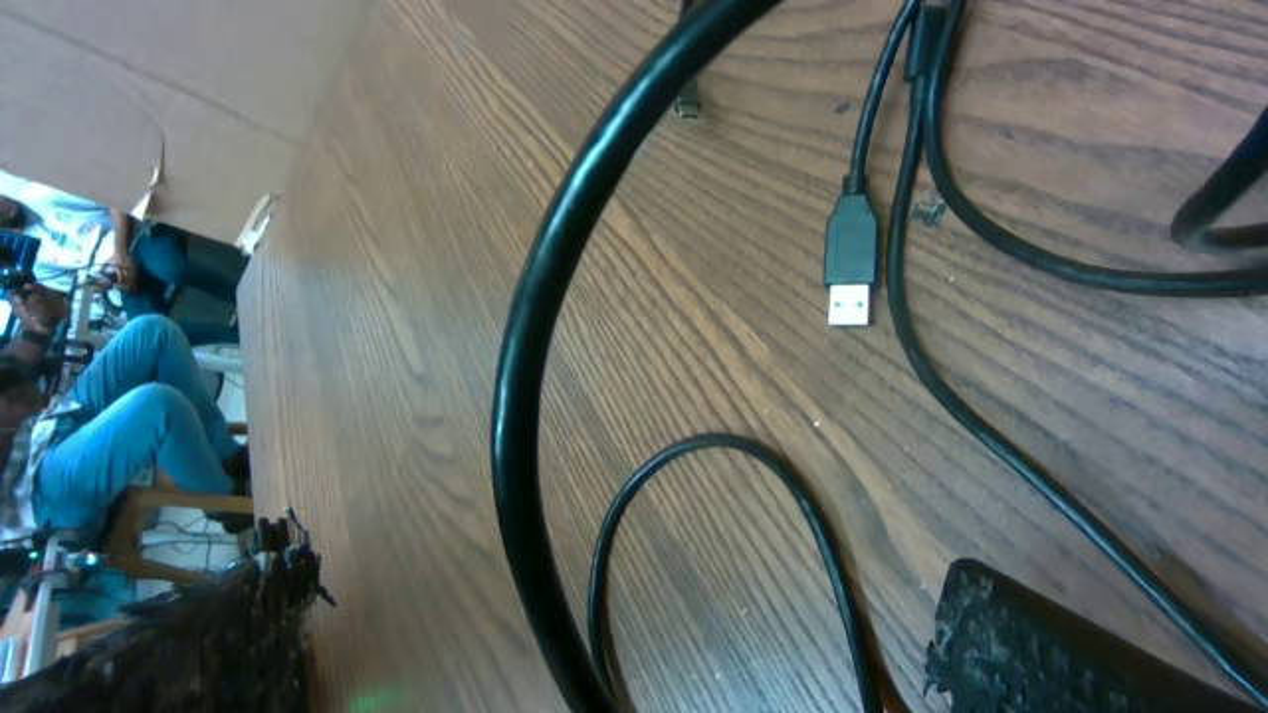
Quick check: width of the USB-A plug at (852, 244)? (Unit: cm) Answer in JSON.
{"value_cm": 1.6}
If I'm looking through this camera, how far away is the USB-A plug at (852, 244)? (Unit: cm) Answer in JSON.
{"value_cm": 20.3}
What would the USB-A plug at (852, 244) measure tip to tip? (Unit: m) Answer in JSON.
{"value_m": 0.043}
